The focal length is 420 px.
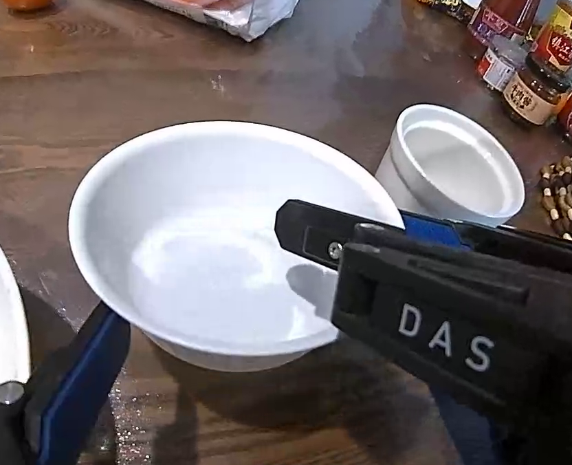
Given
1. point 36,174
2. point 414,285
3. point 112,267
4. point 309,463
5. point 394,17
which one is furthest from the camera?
point 394,17

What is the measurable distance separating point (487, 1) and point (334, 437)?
1.650 ft

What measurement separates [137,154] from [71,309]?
78mm

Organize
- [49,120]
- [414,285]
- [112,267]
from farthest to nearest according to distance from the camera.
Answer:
[49,120] → [112,267] → [414,285]

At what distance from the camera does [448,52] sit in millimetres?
461

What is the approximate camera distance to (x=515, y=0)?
15.67 inches

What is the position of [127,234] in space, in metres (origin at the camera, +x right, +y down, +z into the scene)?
(-0.060, 0.001, 0.153)

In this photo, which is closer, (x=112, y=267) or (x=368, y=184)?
(x=112, y=267)

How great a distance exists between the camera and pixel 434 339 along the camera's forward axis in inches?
2.63

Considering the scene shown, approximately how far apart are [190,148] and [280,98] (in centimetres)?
15.2

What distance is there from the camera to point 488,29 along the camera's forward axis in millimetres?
432

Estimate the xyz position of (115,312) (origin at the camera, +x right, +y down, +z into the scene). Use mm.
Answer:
(-46, 23, 108)

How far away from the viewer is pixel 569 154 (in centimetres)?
40.6

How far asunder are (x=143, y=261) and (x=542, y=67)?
41.9cm

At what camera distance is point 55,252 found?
18.3 centimetres

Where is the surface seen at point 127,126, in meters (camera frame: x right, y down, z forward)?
(-0.099, -0.065, 0.244)

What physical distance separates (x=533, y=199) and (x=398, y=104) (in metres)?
0.15

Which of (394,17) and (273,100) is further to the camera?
(394,17)

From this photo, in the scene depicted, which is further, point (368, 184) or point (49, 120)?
point (49, 120)

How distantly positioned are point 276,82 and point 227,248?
185 millimetres

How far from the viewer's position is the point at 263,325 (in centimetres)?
15.7

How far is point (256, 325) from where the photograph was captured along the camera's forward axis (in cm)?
15.6

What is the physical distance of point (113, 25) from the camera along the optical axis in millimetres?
305
